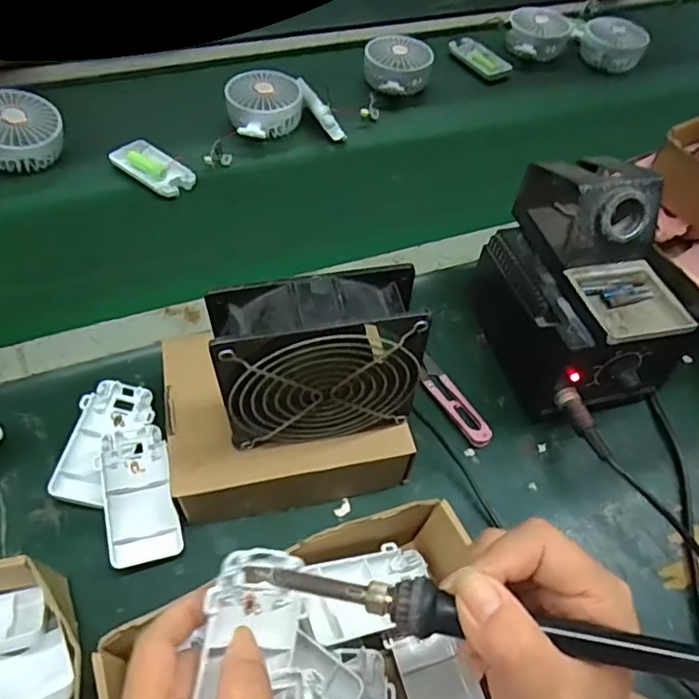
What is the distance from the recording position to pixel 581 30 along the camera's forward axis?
866mm

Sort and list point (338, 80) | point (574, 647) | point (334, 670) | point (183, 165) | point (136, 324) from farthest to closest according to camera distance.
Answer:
1. point (338, 80)
2. point (183, 165)
3. point (136, 324)
4. point (334, 670)
5. point (574, 647)

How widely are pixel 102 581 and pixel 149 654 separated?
0.16 m

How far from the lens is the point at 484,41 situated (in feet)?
2.80

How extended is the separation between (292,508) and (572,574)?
0.757 ft

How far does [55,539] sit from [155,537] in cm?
7.1

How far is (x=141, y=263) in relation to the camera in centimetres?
64.5

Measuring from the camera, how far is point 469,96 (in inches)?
31.37

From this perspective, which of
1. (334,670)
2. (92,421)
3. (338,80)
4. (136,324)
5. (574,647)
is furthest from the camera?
(338,80)

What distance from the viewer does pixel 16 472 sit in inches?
16.54

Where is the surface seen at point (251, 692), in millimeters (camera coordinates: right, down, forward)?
(-40, 140, 239)

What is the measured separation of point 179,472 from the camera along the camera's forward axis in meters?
0.38

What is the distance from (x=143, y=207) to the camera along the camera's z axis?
24.76 inches

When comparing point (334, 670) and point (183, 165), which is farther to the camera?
point (183, 165)

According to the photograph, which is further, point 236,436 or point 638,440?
point 638,440

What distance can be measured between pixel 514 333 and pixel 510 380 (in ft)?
0.16

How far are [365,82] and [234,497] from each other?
0.59 meters

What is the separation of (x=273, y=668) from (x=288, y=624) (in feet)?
0.07

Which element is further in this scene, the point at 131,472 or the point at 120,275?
the point at 120,275

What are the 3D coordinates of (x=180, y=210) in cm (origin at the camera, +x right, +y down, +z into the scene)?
(-18.1, -15.0, 62.8)

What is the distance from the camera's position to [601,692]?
23.1cm

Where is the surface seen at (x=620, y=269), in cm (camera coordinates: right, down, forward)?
(20.4, -6.0, 43.9)

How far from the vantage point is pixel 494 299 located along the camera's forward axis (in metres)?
0.50
